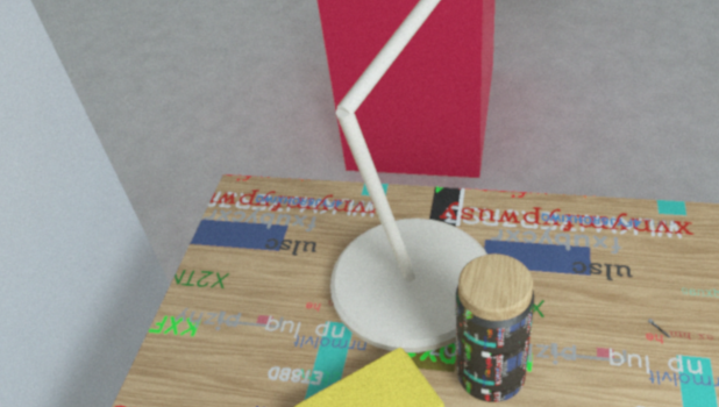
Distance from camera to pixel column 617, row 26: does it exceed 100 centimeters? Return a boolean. True
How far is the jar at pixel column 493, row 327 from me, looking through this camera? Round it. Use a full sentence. In camera coordinates, the jar at pixel column 493, row 327 has a depth of 54 centimeters.
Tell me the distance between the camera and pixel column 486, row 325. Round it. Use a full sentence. From the viewpoint of this photo, pixel column 486, row 325 is 54 centimeters away.
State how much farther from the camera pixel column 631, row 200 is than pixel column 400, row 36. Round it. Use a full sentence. Pixel column 631, row 200 is more remote from the camera than pixel column 400, row 36 by 25 centimeters.
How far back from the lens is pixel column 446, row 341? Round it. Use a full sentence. Looking through the camera, pixel column 446, row 341 is about 67 centimeters away.
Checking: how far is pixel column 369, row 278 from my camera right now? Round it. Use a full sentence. The depth of pixel column 369, row 278 is 72 centimeters.
